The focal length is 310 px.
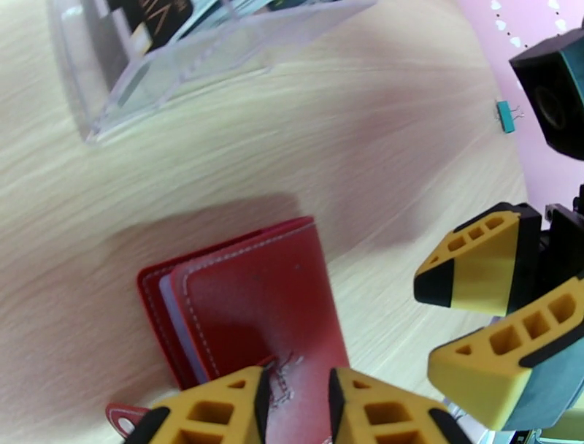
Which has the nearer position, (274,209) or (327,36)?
(274,209)

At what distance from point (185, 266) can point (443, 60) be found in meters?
0.33

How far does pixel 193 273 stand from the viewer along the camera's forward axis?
0.09m

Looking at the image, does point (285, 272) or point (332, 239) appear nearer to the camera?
point (285, 272)

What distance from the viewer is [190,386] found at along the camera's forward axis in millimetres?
103

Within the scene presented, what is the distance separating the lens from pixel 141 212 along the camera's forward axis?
0.11 metres

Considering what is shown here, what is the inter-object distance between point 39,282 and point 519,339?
16.5cm

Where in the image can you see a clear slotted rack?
(168,66)

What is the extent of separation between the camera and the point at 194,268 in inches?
3.69

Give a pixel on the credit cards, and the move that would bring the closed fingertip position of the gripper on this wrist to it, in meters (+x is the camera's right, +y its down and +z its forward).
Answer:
(150, 13), offset (-0.046, -0.113, -0.024)

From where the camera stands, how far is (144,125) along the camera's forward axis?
10.7cm

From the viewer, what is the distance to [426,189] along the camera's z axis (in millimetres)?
213

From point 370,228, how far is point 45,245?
163 millimetres

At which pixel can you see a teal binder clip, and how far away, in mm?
(505, 117), 369 mm

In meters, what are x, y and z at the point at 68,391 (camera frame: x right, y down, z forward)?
(-0.090, 0.064, 0.080)

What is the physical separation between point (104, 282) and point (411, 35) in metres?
0.30

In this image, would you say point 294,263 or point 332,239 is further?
point 332,239

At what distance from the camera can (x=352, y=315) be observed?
16.4 cm

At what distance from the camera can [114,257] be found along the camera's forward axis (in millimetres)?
99

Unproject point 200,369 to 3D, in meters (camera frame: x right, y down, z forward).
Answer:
(-0.033, 0.050, 0.096)
